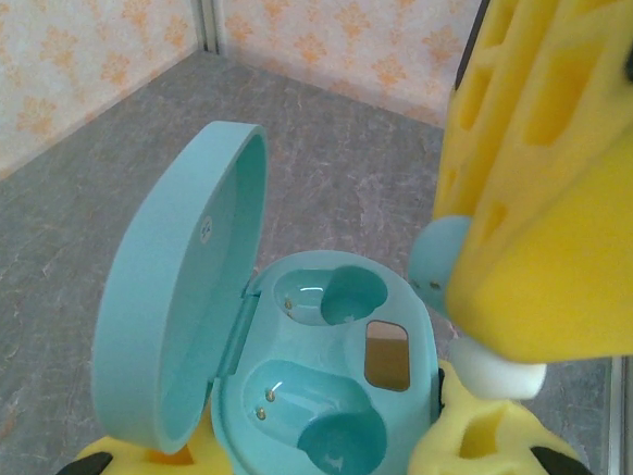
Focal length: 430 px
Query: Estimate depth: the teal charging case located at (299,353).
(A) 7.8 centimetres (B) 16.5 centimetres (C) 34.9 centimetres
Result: (A)
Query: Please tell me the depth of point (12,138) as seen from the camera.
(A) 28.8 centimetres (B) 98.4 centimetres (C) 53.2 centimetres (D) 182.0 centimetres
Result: (C)
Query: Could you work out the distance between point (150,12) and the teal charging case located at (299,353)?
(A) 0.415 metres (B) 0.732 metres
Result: (B)
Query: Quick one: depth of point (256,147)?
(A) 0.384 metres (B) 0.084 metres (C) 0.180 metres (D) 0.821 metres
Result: (B)
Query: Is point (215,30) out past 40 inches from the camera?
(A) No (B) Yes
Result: (A)
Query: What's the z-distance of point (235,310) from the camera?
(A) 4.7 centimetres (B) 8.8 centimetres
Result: (B)
